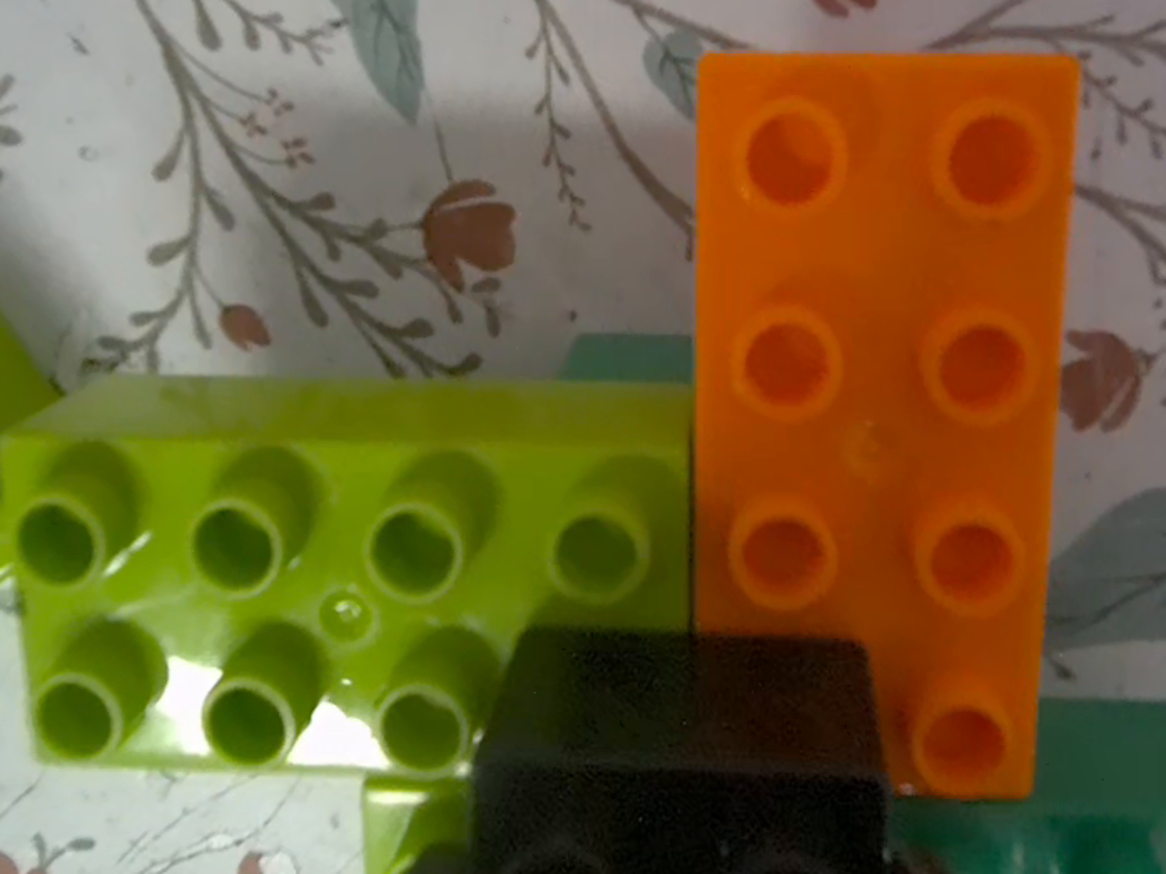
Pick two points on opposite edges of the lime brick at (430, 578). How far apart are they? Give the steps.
True span ≈ 6.1 cm
Edges: (14, 572), (685, 582)
Apparent span = sqrt((685 - 14)^2 + (582 - 572)^2) = 671 px
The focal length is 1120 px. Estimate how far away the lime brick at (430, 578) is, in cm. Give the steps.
Distance from the camera = focal length * true span / apparent span = 1120 * 6.1 / 671 = 10.2 cm
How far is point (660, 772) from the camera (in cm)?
8.2
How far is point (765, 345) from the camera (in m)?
0.097
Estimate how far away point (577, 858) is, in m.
0.082
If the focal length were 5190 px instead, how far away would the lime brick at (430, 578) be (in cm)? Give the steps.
Distance from the camera = focal length * true span / apparent span = 5190 * 6.1 / 671 = 47.2 cm
